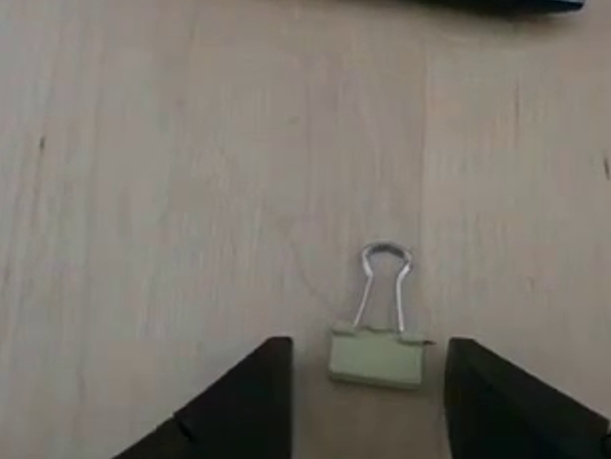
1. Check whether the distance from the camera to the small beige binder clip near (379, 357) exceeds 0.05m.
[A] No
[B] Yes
[B]
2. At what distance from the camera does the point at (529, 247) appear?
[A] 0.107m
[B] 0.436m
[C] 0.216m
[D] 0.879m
[A]
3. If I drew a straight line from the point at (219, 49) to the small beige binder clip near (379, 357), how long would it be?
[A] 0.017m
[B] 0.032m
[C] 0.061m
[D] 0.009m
[C]
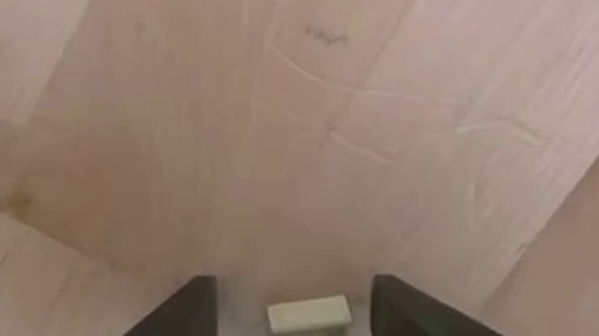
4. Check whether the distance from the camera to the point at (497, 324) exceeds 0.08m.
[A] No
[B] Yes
[B]
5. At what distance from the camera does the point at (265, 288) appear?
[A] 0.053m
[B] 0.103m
[B]
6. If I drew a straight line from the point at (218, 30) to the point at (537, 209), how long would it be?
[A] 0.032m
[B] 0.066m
[B]
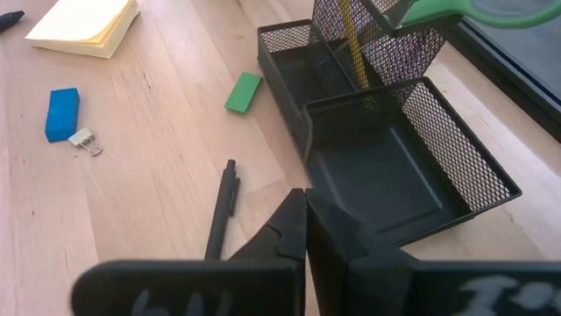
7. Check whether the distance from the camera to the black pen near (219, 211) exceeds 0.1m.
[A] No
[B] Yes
[B]
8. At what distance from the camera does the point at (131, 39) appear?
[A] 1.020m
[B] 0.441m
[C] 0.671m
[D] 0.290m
[D]
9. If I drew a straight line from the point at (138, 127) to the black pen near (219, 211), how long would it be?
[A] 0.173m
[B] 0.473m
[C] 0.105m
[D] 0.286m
[C]
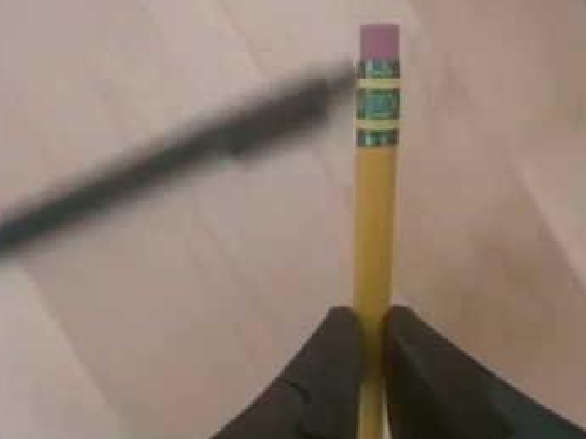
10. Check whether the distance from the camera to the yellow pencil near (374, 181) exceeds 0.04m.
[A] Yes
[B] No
[A]
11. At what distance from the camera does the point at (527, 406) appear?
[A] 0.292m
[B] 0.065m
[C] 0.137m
[B]
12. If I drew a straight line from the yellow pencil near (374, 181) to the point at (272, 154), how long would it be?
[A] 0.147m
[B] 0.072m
[B]
